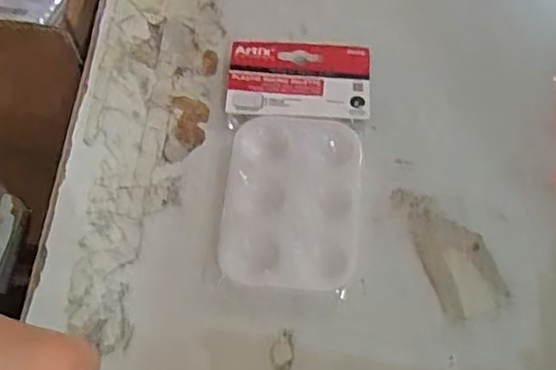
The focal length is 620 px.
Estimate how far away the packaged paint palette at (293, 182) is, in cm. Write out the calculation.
Edge pixels: (299, 41), (288, 292)
True span ≈ 16.9 cm
Span in pixels = √((299 − 288)² + (292 − 41)²) = 251 px
Depth = focal length × true span ÷ span in pixels = 620 × 16.9 ÷ 251 = 41.7 cm
